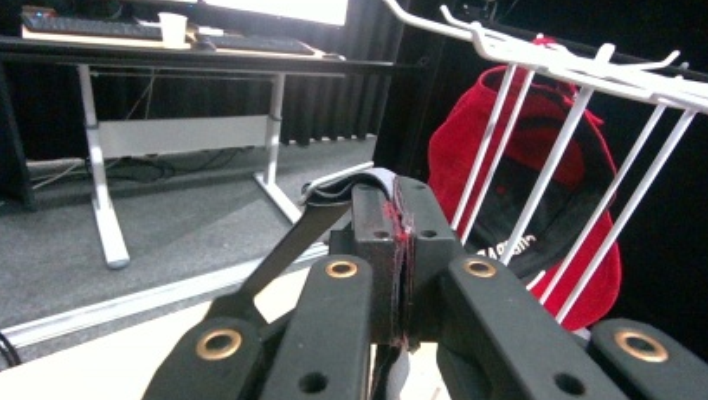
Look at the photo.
For the log: distance between the desk at (161, 61) and the surface at (236, 196)?
Answer:
3.4 feet
closer to camera: the desk at (161, 61) or the surface at (283, 129)?
Answer:
The desk at (161, 61)
Which one is closer to the lens, the surface at (513, 355) or the surface at (236, 196), in this image?
Answer:
The surface at (513, 355)
how far the surface at (381, 26) from the surface at (234, 205)
Answer:
4.7 feet
What is the depth value of the surface at (234, 205)?
Answer:
5.9 feet
